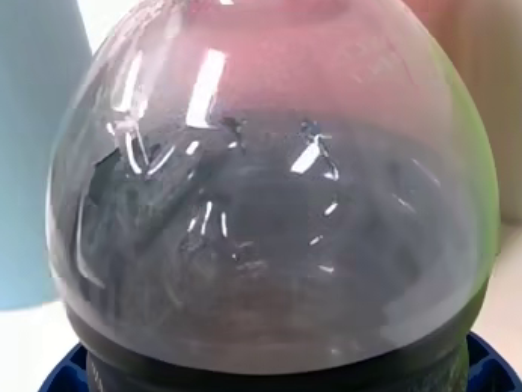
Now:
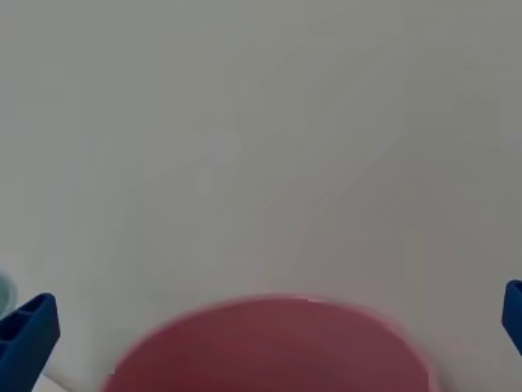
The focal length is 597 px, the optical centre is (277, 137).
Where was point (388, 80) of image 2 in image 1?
out of view
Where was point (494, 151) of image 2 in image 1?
out of view
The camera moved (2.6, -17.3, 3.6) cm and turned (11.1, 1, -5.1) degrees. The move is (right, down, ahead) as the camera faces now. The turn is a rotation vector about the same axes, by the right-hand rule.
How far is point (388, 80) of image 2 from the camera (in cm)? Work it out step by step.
Match in image 1: out of view, so can't triangulate
Estimated depth ≈ 29.8 cm
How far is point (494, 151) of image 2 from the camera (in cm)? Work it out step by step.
Match in image 1: out of view, so can't triangulate
Estimated depth ≈ 27.4 cm
